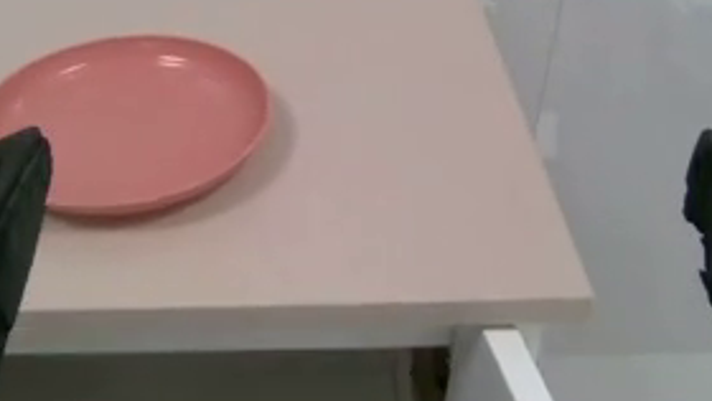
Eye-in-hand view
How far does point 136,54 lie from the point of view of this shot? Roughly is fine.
The camera is separated from point 136,54 by 52 cm.
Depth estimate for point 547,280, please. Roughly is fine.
The camera is separated from point 547,280 by 40 cm.
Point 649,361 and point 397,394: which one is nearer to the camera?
Of point 649,361 and point 397,394, the camera is closer to point 397,394.
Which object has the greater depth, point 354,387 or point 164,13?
In terms of distance to the camera, between point 354,387 and point 164,13 the larger belongs to point 354,387.
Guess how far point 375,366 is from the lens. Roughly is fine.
The distance from the camera to point 375,366 is 78 cm.
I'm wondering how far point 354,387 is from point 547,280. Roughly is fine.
Point 547,280 and point 354,387 are 39 cm apart.
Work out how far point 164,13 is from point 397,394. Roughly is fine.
Point 397,394 lies at a distance from point 164,13 of about 39 cm.
